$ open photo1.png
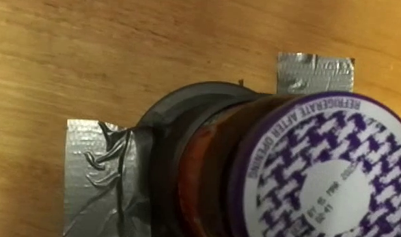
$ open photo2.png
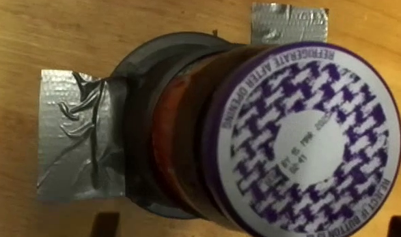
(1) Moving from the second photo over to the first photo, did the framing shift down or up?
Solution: up
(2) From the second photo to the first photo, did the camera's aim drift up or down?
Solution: up
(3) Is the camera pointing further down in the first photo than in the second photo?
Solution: no
